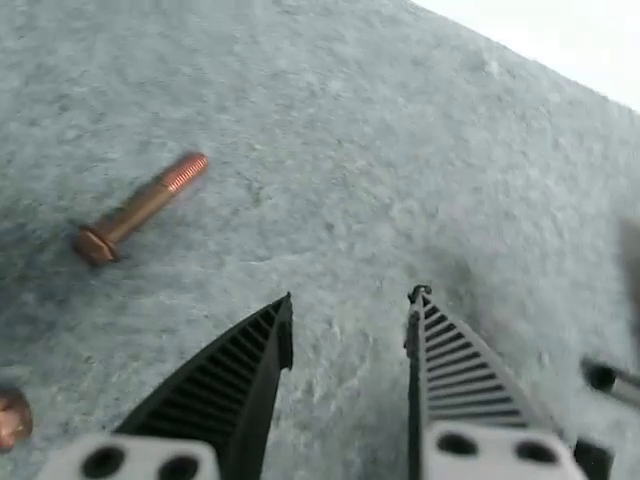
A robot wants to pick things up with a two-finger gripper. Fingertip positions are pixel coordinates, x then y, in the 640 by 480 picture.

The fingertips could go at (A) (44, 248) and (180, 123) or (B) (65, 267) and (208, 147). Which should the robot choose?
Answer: B

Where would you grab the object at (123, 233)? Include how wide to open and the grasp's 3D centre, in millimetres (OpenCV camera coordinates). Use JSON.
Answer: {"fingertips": [[118, 182], [179, 226]], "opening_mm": 34, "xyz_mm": [-80, -16, 210]}

